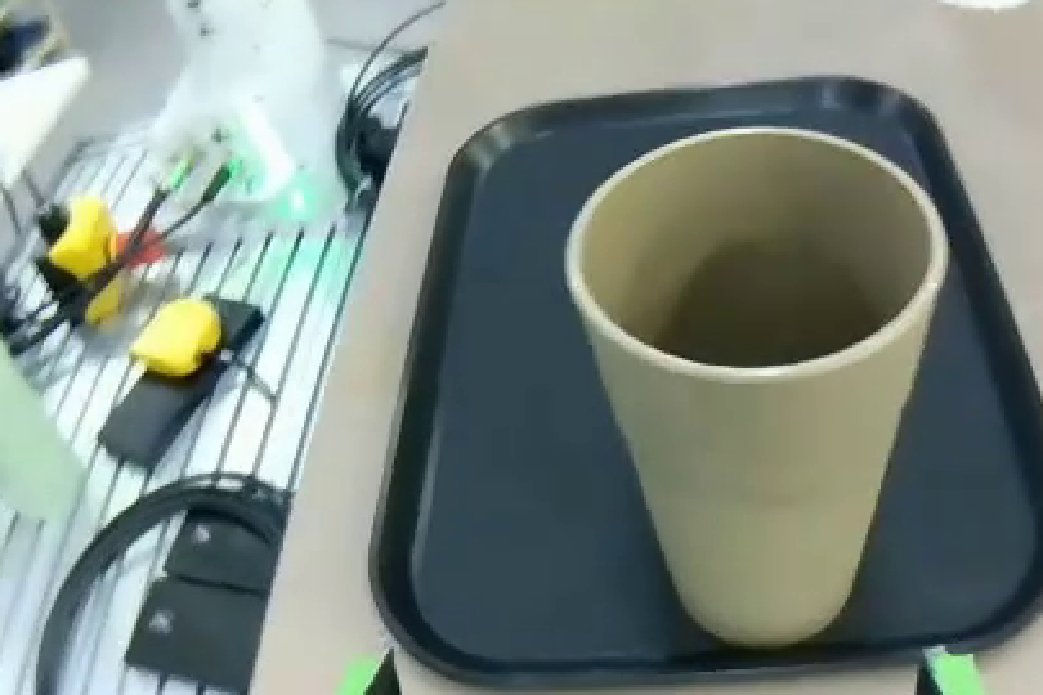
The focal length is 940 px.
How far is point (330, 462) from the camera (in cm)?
39.2
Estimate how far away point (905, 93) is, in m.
0.480
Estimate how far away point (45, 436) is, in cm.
55.8
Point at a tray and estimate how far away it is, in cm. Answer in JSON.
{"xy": [516, 559], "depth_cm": 34.9}
